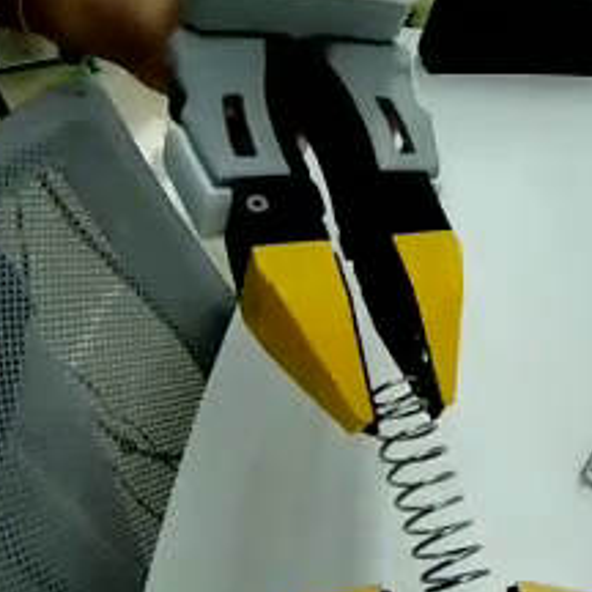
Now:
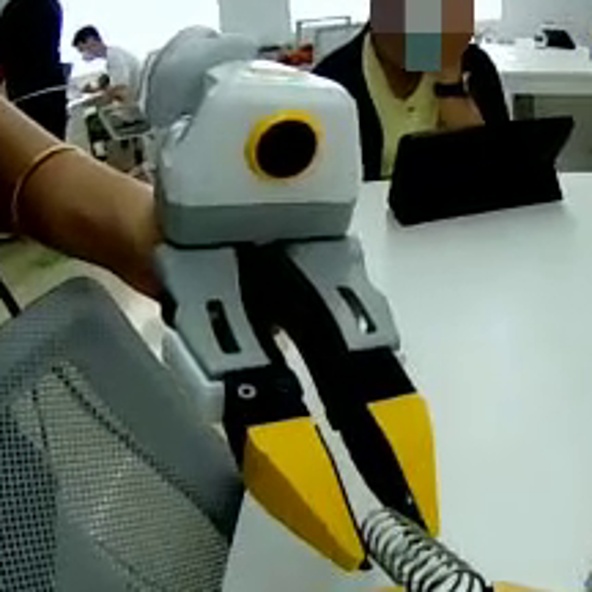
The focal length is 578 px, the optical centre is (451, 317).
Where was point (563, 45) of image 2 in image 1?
out of view
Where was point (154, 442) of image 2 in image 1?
[140, 263]
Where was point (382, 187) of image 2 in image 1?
[413, 35]
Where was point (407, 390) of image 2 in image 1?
[440, 226]
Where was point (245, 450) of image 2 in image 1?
[246, 273]
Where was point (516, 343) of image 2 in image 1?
[536, 208]
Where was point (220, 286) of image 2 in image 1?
[242, 79]
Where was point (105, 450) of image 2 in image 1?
[85, 269]
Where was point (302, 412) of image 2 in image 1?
[319, 234]
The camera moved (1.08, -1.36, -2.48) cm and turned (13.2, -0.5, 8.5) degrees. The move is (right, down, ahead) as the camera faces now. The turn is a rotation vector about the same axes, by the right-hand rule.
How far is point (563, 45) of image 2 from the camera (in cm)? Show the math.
Same point in image 1: out of view, so can't triangulate
Depth ≈ 317.9 cm
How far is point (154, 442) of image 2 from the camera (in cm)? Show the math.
Same point in image 1: (140, 263)
Lens distortion: too large to triangulate
Depth ≈ 30.5 cm
